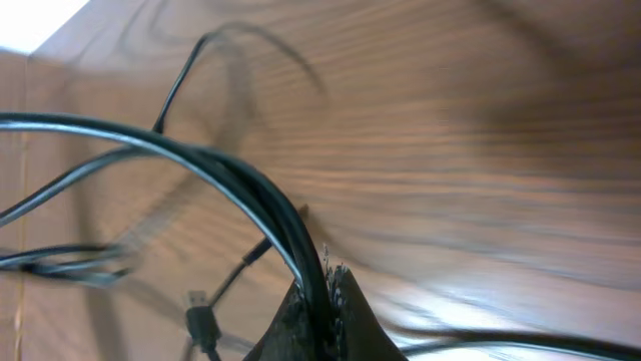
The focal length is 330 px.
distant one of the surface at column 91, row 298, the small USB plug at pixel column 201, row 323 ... The surface at column 91, row 298
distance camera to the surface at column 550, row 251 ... 5.3 in
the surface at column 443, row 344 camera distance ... 6.3 in
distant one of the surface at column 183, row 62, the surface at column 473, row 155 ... The surface at column 183, row 62
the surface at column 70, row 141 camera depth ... 21.0 in
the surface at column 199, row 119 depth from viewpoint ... 11.7 in
